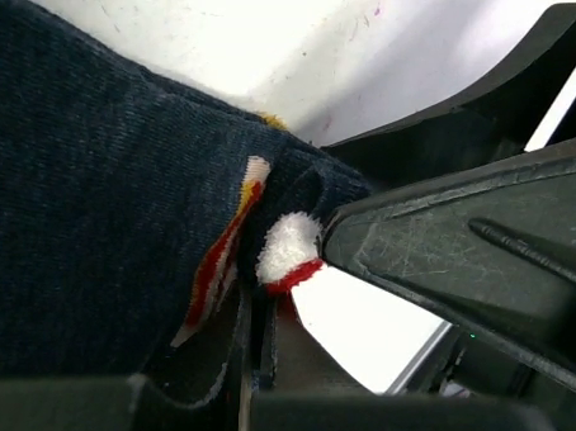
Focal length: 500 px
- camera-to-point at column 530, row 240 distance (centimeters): 12.0
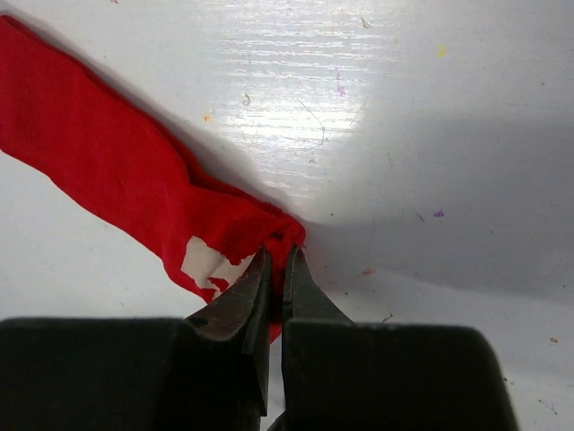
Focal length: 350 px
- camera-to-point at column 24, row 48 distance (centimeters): 15.7
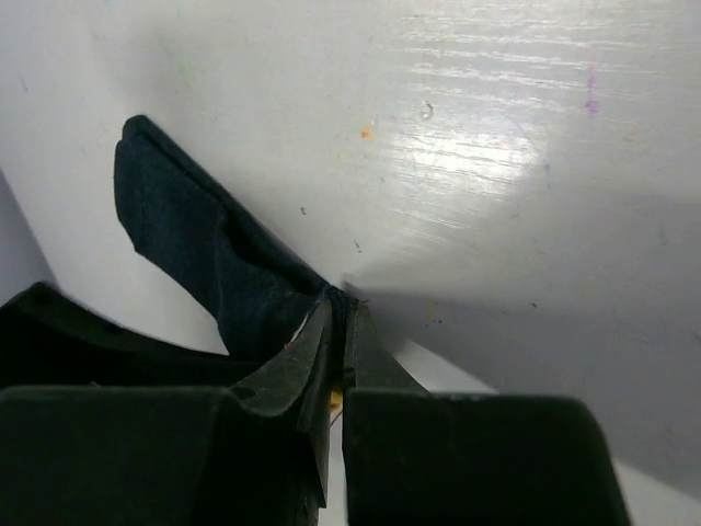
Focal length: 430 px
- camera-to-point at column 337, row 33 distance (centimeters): 11.2
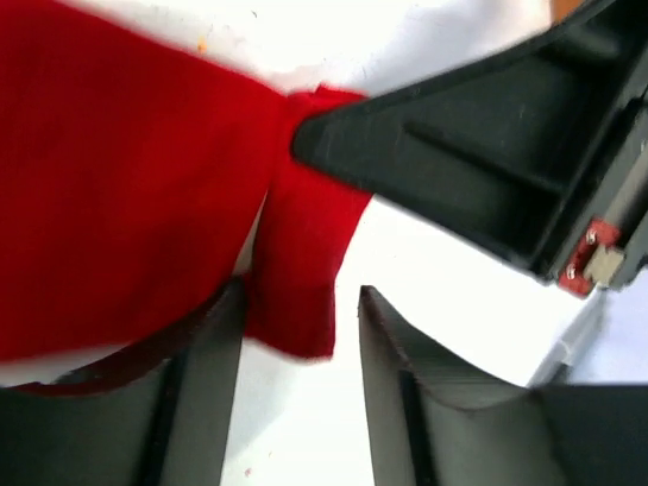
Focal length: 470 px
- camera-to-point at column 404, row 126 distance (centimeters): 13.9
